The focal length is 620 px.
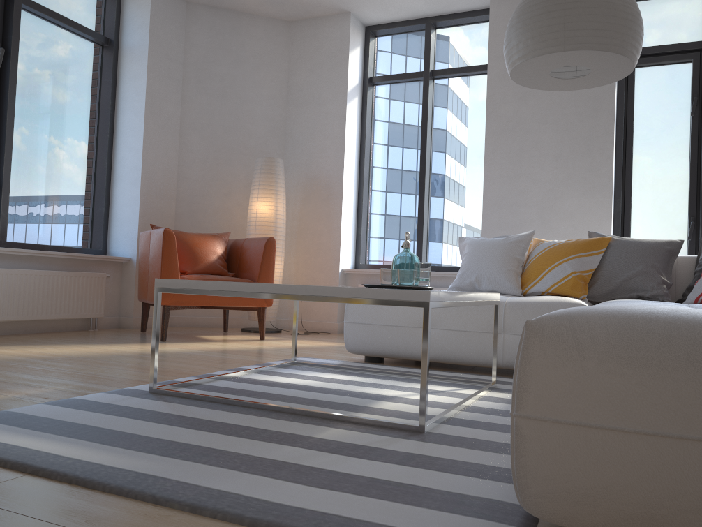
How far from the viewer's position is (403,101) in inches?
237

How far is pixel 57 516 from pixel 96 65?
503cm

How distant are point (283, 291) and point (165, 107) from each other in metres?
3.95

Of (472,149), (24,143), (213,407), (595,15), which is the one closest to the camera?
(213,407)

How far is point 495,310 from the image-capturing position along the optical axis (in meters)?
2.88

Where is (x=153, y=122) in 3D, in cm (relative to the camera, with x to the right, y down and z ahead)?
(-171, -122, 536)

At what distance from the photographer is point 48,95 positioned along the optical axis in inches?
194

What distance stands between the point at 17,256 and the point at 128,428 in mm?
3153

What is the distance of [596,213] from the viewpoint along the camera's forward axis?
4801mm

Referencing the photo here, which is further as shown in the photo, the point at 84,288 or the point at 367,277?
the point at 367,277

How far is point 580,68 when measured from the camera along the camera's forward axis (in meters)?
3.09

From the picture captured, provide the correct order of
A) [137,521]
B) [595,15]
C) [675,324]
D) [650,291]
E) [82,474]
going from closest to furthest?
1. [675,324]
2. [137,521]
3. [82,474]
4. [595,15]
5. [650,291]

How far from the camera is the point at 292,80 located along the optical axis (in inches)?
237

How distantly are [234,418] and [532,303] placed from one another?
1.83 meters

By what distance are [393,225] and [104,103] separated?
9.28ft

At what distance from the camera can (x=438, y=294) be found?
6.50 ft

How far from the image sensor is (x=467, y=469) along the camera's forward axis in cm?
153

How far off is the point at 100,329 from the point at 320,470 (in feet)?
13.3

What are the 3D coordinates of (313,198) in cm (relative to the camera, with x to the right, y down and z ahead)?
(-35, -61, 585)

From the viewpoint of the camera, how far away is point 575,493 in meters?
1.06

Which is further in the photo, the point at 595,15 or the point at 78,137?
the point at 78,137

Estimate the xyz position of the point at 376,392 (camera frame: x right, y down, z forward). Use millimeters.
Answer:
(105, 534, 2560)

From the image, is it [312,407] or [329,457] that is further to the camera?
[312,407]
